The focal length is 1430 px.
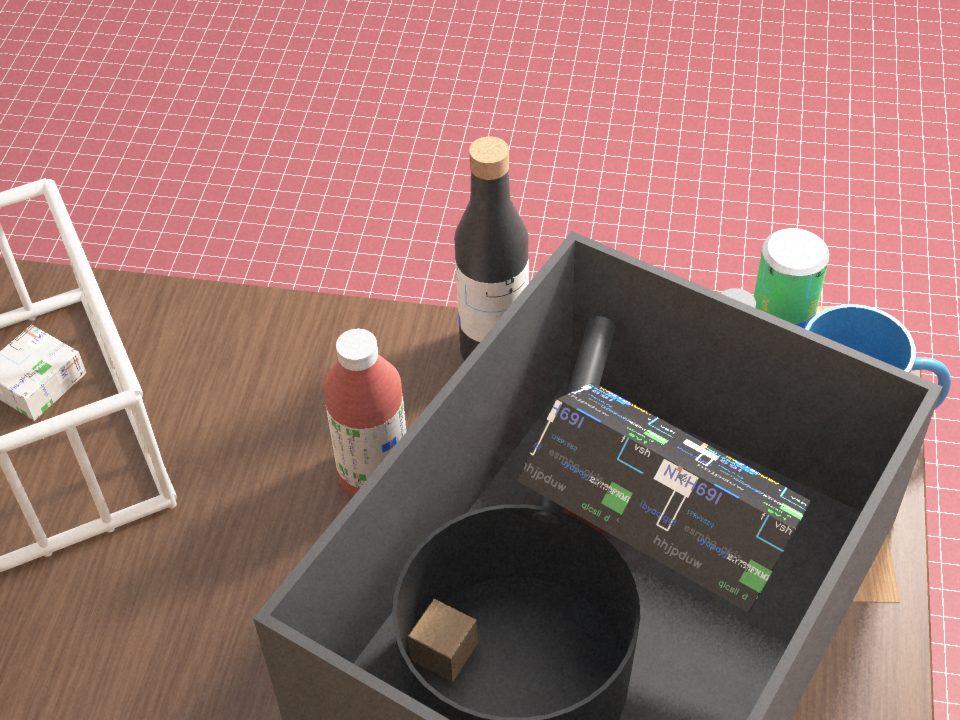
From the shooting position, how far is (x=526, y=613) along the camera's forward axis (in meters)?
1.082

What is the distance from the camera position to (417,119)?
2.419 meters

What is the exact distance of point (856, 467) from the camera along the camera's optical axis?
110.4 cm

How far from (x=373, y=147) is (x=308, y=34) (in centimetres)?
33.4

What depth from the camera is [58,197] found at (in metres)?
1.187

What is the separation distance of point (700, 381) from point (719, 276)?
1058 millimetres

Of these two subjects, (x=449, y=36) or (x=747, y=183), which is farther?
(x=449, y=36)

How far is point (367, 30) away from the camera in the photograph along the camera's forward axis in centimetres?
257.9

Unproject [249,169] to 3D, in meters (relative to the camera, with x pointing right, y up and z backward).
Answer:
(-0.378, 0.313, -2.349)

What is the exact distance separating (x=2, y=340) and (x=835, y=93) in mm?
1609

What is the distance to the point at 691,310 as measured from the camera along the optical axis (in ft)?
3.564

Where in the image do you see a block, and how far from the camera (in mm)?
(443, 639), 1029 mm

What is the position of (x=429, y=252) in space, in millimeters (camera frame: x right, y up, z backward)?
(-78, 166, -2217)

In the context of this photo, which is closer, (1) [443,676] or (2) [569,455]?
(2) [569,455]

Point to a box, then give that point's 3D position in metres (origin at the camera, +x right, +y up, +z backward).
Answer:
(663,492), at (0.120, -0.086, -0.934)

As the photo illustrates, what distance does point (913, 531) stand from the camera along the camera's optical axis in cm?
112.9

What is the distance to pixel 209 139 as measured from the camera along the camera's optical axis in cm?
239.9

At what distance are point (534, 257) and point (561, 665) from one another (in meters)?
1.214

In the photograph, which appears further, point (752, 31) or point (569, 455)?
point (752, 31)
